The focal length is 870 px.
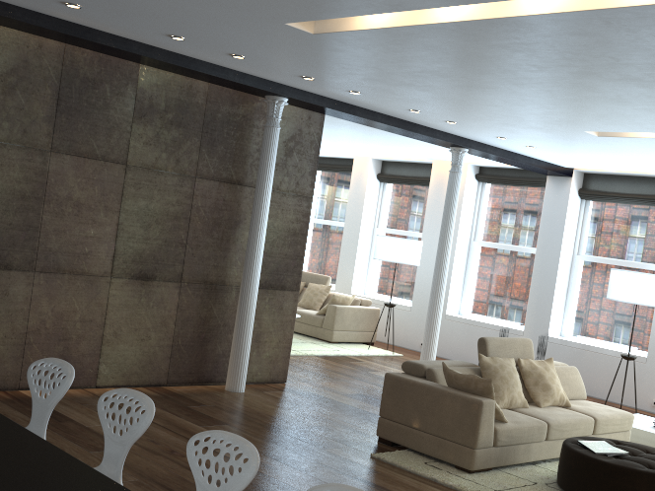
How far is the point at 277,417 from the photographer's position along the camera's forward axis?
7.66 m

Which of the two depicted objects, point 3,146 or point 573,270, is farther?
point 573,270

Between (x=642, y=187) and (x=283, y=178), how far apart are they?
533 cm

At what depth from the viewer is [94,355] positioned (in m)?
7.71

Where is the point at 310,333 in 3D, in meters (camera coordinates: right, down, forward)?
(-0.26, 1.35, 13.35)

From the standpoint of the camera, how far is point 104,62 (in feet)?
24.5

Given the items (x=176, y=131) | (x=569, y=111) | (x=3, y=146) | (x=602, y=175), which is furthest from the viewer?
(x=602, y=175)

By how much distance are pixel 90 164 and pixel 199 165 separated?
1.14 metres

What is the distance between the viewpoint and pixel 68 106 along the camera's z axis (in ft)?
23.9

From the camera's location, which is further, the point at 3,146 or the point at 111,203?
the point at 111,203

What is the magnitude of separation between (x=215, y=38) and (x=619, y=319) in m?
7.46

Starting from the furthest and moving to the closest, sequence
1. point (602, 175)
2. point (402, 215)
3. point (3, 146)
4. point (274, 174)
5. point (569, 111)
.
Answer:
point (402, 215) > point (602, 175) > point (274, 174) > point (569, 111) > point (3, 146)

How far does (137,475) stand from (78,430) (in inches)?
41.4

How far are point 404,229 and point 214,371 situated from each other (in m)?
6.60

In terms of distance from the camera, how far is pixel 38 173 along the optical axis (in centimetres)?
716

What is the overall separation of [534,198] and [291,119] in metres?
5.23

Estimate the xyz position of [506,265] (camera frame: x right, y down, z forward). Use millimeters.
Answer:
(2677, 303, 13093)

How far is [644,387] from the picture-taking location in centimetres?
1107

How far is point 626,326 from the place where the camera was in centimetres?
1167

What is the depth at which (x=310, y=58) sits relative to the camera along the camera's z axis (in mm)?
6845

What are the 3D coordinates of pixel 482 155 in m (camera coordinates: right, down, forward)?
(1.94, -1.13, 10.96)

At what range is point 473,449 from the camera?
21.7ft

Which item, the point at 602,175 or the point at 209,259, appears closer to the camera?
the point at 209,259
